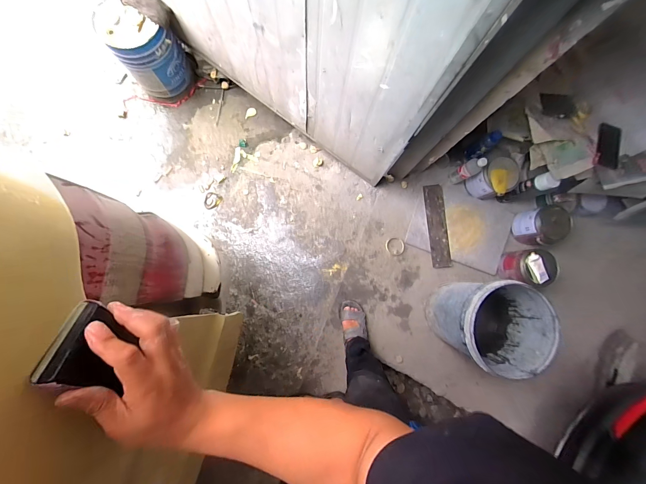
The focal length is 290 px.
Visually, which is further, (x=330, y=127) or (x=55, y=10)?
(x=55, y=10)

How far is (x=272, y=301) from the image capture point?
1.306 m

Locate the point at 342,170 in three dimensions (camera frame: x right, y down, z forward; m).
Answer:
(0.094, -0.348, 1.395)

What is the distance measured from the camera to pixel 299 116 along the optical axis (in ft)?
4.051

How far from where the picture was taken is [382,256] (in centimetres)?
133.3

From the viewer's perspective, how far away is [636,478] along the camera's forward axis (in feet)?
2.733

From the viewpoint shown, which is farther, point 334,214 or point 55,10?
point 55,10

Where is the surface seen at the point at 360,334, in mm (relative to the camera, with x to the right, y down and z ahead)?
(156, 391, 1209)

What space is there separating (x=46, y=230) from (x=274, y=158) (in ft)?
4.195

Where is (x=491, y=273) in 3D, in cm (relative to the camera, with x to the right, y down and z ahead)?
(82.8, 15.5, 141.0)

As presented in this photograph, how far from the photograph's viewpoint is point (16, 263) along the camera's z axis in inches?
8.91

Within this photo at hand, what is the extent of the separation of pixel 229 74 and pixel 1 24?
57.05 inches

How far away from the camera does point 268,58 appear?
1.034 meters

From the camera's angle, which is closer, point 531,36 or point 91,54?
point 531,36

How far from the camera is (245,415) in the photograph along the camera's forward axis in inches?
12.10

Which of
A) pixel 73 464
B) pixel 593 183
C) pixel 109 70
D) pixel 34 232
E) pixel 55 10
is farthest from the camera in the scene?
pixel 55 10

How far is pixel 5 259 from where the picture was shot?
0.221 metres

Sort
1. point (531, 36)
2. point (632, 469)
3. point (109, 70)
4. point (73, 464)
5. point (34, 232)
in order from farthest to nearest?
point (109, 70)
point (632, 469)
point (531, 36)
point (73, 464)
point (34, 232)

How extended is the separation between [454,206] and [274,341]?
41.39 inches

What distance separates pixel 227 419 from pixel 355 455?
142mm

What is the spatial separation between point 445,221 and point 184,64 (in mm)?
1454

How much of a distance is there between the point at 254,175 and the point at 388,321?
0.962m

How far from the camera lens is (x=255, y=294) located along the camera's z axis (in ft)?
4.352
